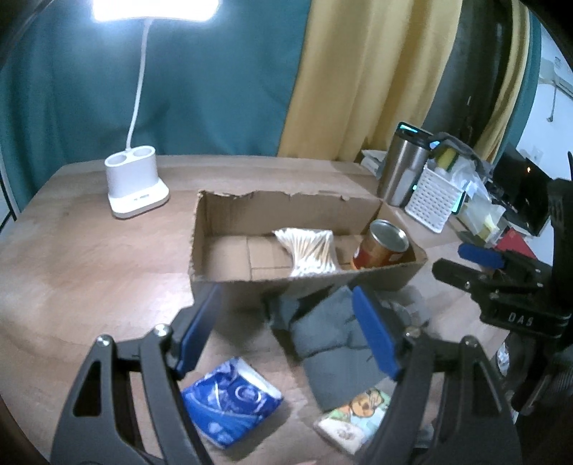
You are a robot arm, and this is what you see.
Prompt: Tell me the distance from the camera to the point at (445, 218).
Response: 36.9 cm

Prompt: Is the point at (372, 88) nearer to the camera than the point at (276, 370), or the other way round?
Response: the point at (276, 370)

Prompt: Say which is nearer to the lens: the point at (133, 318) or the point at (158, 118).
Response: the point at (133, 318)

